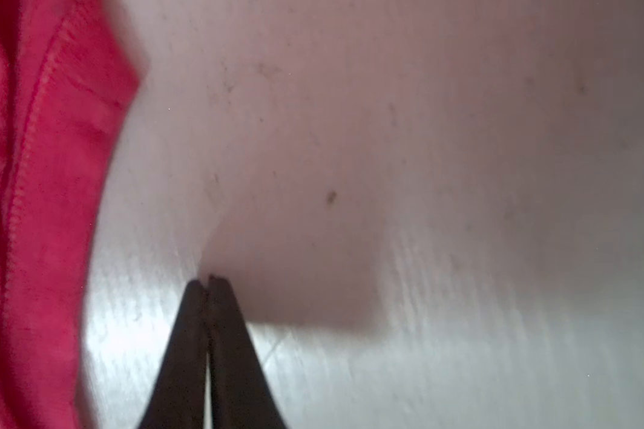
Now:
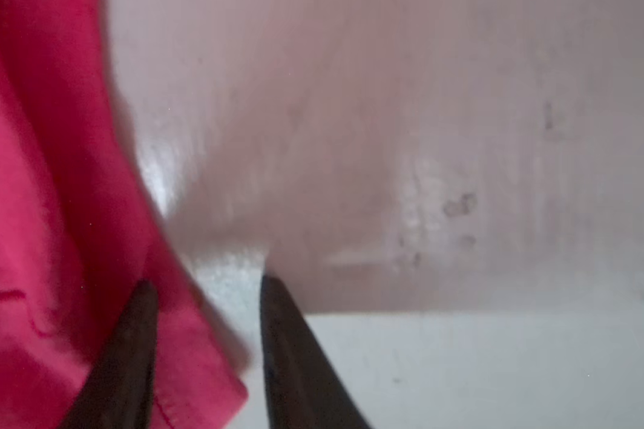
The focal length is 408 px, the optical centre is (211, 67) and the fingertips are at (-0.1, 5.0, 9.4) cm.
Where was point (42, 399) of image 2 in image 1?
out of view
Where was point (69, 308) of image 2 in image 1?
out of view
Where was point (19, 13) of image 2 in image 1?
[12, 349]
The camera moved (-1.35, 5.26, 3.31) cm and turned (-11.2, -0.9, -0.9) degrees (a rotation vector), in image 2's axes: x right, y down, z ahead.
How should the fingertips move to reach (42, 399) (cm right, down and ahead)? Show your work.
In image 1: out of view, so can't triangulate
Depth by eye ≈ 9.9 cm
Right of the camera ≈ -4.1 cm
Down from the camera ≈ 7.6 cm
From the fingertips = (right, down, depth) − fingertips = (-4.1, 7.6, 9.9) − (-0.1, 5.0, 9.4) = (-4.0, 2.6, 0.5) cm
Would the fingertips close on that exact spot? no
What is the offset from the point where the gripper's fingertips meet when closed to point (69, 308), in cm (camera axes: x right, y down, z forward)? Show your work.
In image 1: out of view, so can't triangulate
Depth by eye ≈ 9.1 cm
Right of the camera ≈ -3.2 cm
Down from the camera ≈ 5.1 cm
From the fingertips = (right, down, depth) − fingertips = (-3.2, 5.1, 9.1) − (-0.1, 5.0, 9.4) = (-3.1, 0.1, -0.3) cm
Would the fingertips close on that exact spot? maybe
